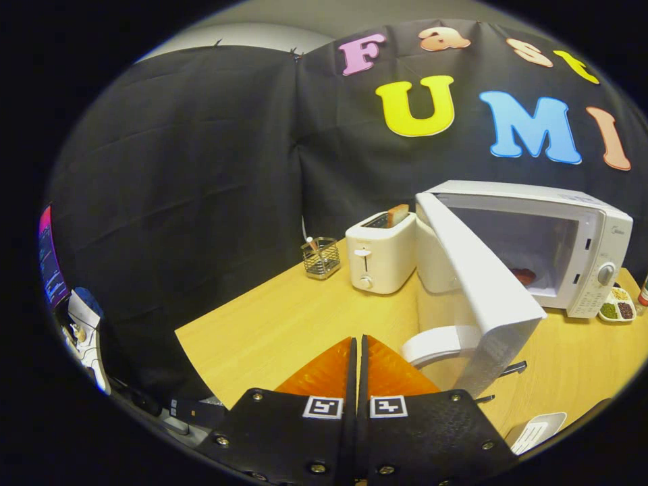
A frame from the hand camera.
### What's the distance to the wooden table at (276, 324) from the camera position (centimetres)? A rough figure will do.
47 centimetres

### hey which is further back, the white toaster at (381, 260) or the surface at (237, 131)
The surface at (237, 131)

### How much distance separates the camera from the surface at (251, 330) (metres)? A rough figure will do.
0.46 metres

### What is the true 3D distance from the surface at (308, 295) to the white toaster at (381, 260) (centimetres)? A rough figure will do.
23 centimetres

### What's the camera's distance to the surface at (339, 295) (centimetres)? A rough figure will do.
53 centimetres

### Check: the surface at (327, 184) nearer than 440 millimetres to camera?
No

